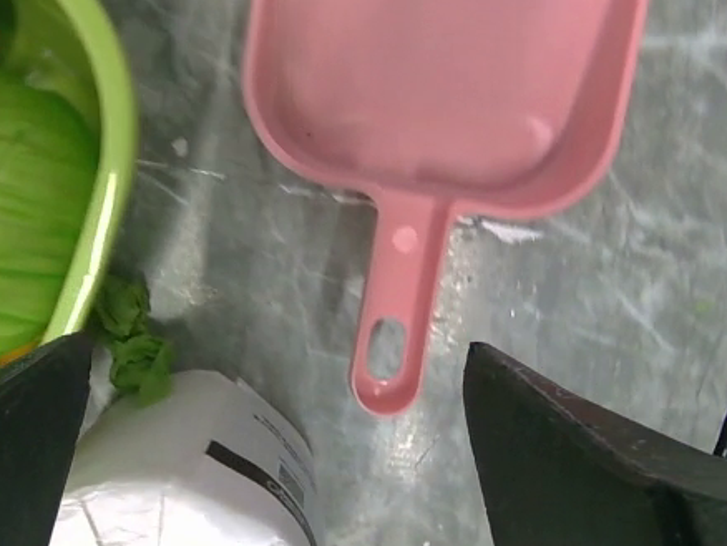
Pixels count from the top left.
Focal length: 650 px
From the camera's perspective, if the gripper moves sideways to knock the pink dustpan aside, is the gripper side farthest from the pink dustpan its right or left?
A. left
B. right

A. left

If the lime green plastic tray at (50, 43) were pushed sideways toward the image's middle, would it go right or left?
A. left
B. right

B. right

